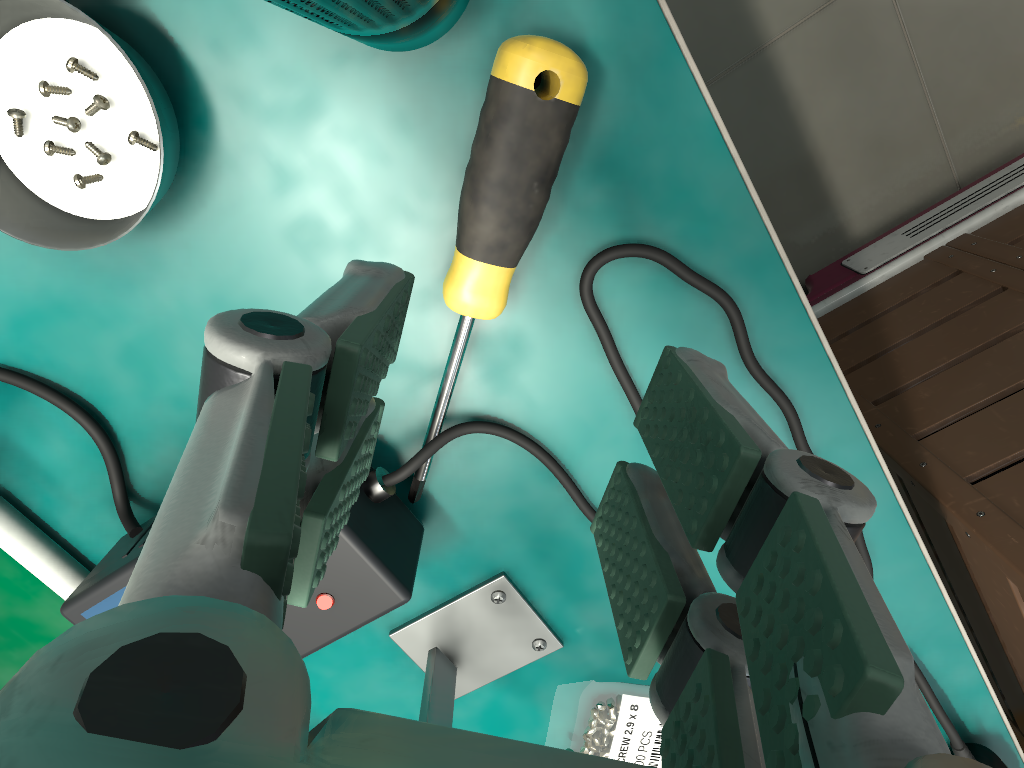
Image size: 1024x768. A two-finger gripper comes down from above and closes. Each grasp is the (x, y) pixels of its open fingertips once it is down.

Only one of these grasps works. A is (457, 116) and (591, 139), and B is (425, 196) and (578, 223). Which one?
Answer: B

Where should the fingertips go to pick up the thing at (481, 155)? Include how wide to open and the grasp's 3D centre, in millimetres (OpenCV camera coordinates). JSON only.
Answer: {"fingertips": [[405, 191], [623, 150]], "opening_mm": 85, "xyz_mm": [0, -81, 240]}

